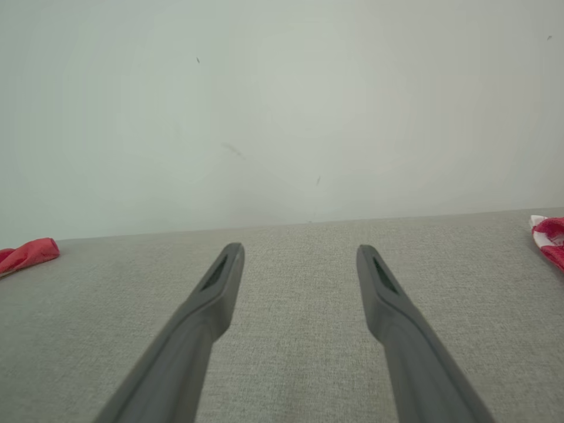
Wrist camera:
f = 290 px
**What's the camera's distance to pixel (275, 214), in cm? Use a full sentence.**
The distance between the lens and pixel (275, 214) is 59.1 cm.

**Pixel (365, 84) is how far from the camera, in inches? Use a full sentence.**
The depth of pixel (365, 84) is 17.8 in.

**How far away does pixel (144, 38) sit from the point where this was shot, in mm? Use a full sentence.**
In this image, the depth of pixel (144, 38) is roughly 501 mm.

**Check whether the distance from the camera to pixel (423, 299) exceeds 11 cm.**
Yep

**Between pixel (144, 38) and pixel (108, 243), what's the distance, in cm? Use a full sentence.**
The distance of pixel (144, 38) from pixel (108, 243) is about 34.8 cm.

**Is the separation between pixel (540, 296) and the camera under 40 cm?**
Yep

